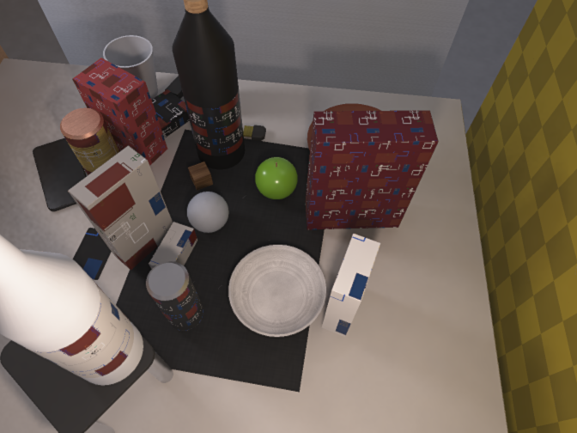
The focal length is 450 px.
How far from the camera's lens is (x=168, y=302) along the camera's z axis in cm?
55.9

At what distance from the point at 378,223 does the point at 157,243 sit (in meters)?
0.365

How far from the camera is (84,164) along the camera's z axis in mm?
756

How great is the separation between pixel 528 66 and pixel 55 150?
0.848 m

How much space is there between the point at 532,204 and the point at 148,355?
603mm

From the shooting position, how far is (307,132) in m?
0.842

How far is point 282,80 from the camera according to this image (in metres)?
1.211

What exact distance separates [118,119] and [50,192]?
0.192m

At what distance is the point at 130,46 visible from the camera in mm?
865

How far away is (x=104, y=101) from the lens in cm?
69.2

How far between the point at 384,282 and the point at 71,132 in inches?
21.36

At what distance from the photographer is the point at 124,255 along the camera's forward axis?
0.674m

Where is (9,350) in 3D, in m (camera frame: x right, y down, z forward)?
(-0.326, 0.157, 0.530)

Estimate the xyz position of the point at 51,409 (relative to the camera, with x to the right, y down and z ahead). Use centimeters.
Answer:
(-26.1, 21.3, 49.8)

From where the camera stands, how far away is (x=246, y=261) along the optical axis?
0.691 meters

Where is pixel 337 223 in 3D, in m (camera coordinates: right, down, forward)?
(0.081, 0.012, 0.740)

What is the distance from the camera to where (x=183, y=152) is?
83.5 cm

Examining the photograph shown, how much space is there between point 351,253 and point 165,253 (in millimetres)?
292
